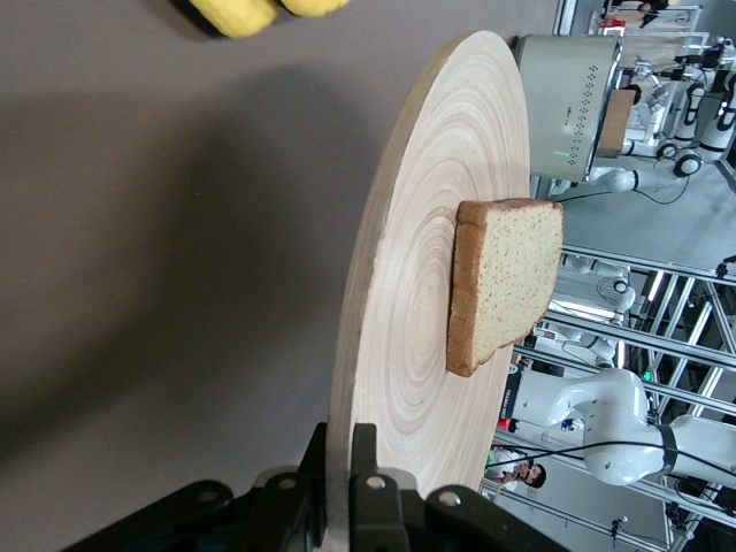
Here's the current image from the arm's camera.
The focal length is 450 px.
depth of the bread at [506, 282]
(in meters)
0.293
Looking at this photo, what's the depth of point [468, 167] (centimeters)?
25.0
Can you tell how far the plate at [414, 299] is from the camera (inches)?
8.9
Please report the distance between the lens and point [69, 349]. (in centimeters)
17.5
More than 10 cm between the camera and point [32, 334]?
yes
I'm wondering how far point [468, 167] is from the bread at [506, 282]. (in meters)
0.085
